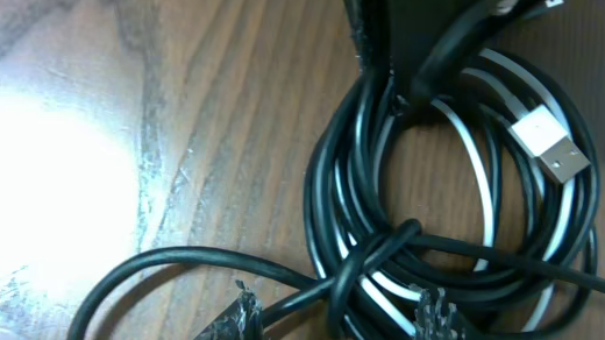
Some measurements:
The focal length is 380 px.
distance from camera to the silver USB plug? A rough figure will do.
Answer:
13 cm
